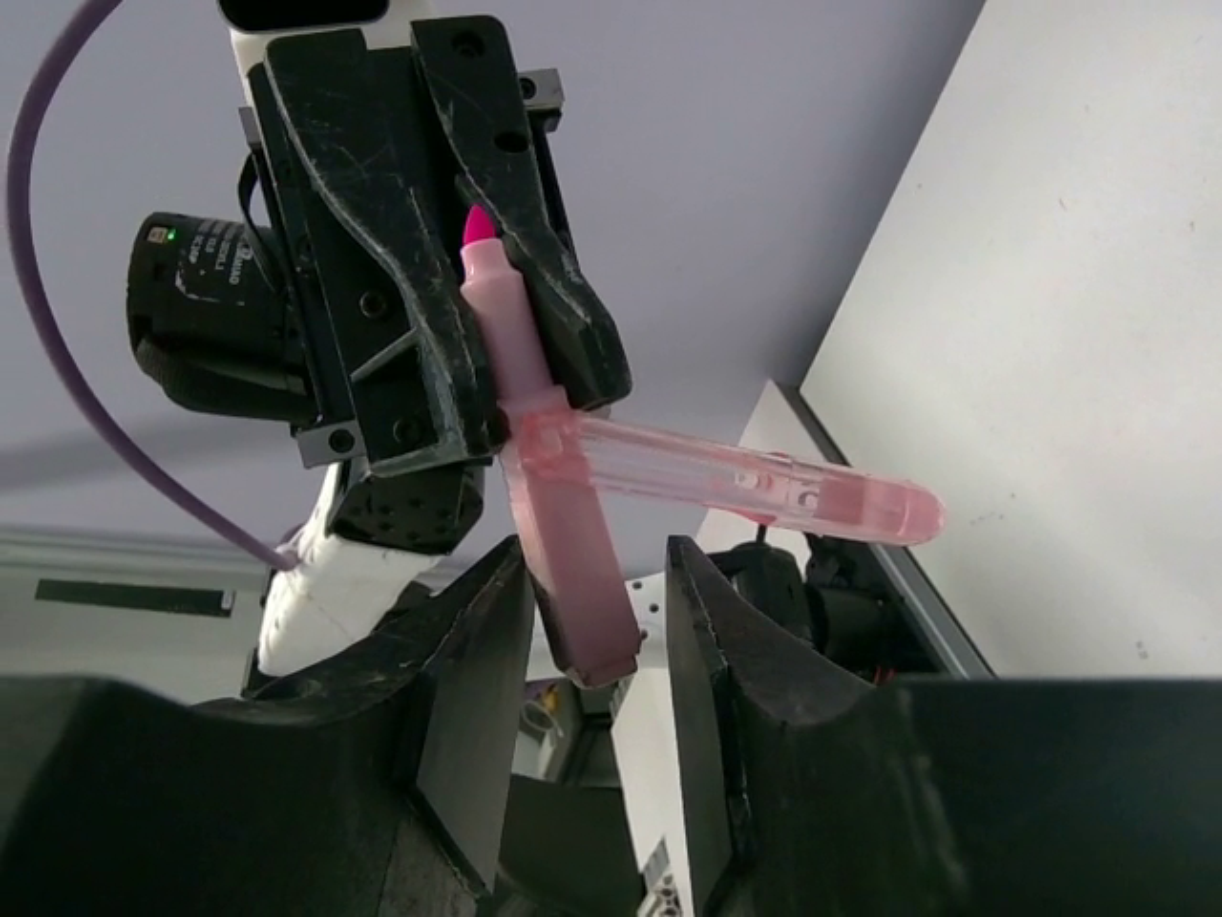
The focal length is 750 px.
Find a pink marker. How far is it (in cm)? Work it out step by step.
Position in the image: (558, 514)
Endpoints: (472, 209), (607, 683)
Size in pixels = sqrt((607 - 472)**2 + (683 - 209)**2) = 493 px
Actual size ~ 8.0 cm
Distance from the camera = focal length * actual size / size in pixels = 750 * 8.0 / 493 = 12.2 cm
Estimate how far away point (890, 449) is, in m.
0.585
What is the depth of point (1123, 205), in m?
0.418
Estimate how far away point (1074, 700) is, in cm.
3.3
